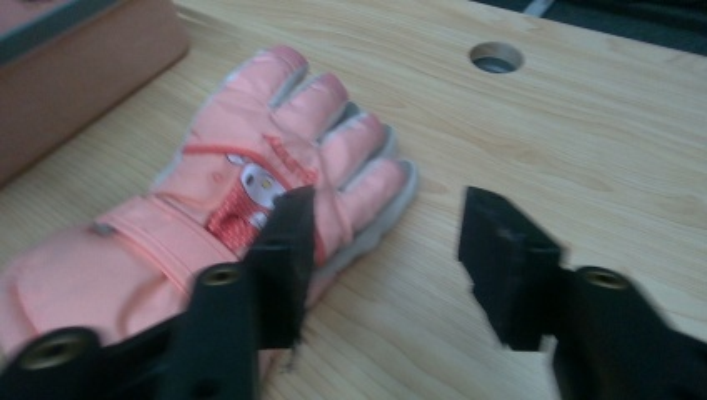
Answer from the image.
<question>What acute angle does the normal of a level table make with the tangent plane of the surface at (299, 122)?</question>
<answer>53 deg.</answer>
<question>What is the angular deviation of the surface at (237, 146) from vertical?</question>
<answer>67 deg.</answer>
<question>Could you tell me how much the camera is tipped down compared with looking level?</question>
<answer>55 deg.</answer>
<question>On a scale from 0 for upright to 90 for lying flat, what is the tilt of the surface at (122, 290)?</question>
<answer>77 deg.</answer>
